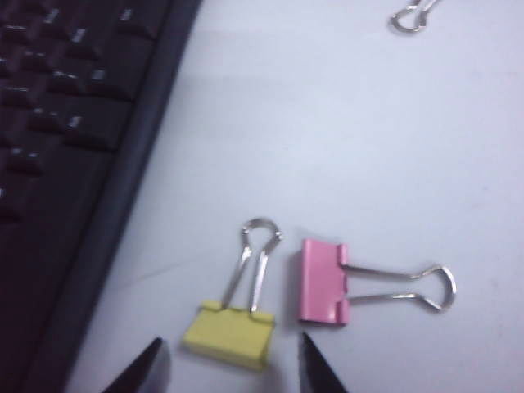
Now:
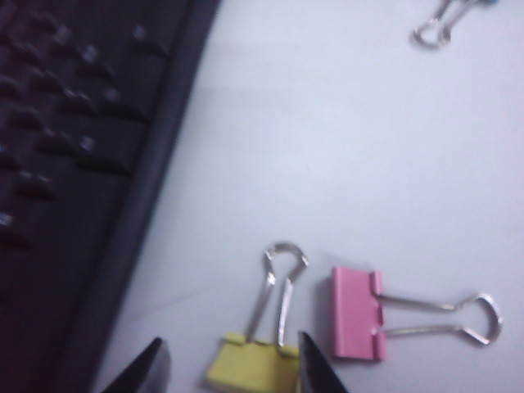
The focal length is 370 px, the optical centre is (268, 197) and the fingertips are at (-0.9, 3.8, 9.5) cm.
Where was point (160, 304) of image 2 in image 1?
[144, 276]
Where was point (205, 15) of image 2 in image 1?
[192, 0]
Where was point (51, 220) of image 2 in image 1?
[39, 194]
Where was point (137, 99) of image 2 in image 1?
[124, 80]
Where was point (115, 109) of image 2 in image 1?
[102, 89]
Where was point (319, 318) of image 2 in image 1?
[290, 286]
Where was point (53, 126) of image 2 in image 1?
[42, 104]
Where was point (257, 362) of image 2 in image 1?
[231, 327]
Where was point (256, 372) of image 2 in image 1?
[230, 336]
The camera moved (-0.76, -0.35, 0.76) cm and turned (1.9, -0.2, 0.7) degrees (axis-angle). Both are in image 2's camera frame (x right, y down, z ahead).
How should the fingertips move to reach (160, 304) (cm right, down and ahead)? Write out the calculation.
In image 1: (144, 276)
Lens distortion: small
Without the rotation = (144, 276) rotated by (-1.9, 0.2, -0.7) degrees = (146, 290)
Parallax in x = 146 - 160 = -14 px
Pixels from centre = 146 - 268 = -122 px
Depth = (focal length * move right - pixels from centre * move ahead) / parallax = (370 * (-0.76) - (-122) * 0.76) / (-14) = (-281.2 - (-92.72)) / (-14) = -188.48 / (-14) = 13.5 cm
Right of the camera = (x - centre x) * depth / focal length = (160 - 268) * 13.5 / 370 = -3.9 cm
Down from the camera = (y - centre y) * depth / focal length = (304 - 197) * 13.5 / 370 = 3.9 cm
From the fingertips = (right, down, depth) - fingertips = (-3.9, 3.9, 13.5) - (-0.9, 3.8, 9.5) = (-3.0, 0.1, 4.0) cm
Between the fingers? no
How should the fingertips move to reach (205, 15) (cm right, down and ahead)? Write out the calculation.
In image 1: (192, 0)
Lens distortion: small
Without the rotation = (192, 0) rotated by (-1.9, 0.2, -0.7) degrees = (192, 17)
Parallax in x = 192 - 205 = -13 px
Pixels from centre = 192 - 268 = -76 px
Depth = (focal length * move right - pixels from centre * move ahead) / parallax = (370 * (-0.76) - (-76) * 0.76) / (-13) = (-281.2 - (-57.76)) / (-13) = -223.44 / (-13) = 17.2 cm
Right of the camera = (x - centre x) * depth / focal length = (205 - 268) * 17.2 / 370 = -2.9 cm
Down from the camera = (y - centre y) * depth / focal length = (15 - 197) * 17.2 / 370 = -8.5 cm
From the fingertips = (right, down, depth) - fingertips = (-2.9, -8.5, 17.2) - (-0.9, 3.8, 9.5) = (-2.0, -12.3, 7.7) cm
Between the fingers? no
